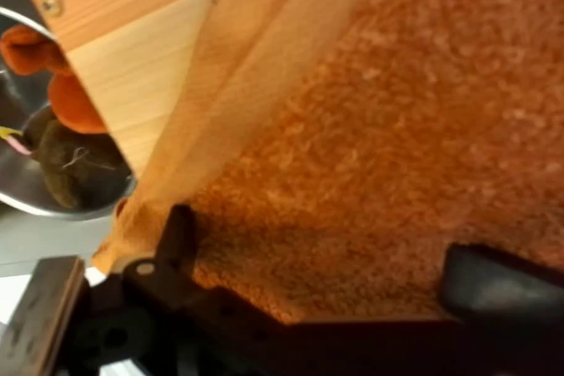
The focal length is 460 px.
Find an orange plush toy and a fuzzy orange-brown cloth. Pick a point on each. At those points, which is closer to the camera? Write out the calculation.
Orange plush toy: pixel (30, 51), depth ≈ 19.7 cm
Fuzzy orange-brown cloth: pixel (455, 135), depth ≈ 11.2 cm
Comparison: 11.2 < 19.7
Closer: fuzzy orange-brown cloth
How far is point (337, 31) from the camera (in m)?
0.113
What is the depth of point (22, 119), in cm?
27.2
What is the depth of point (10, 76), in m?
0.268
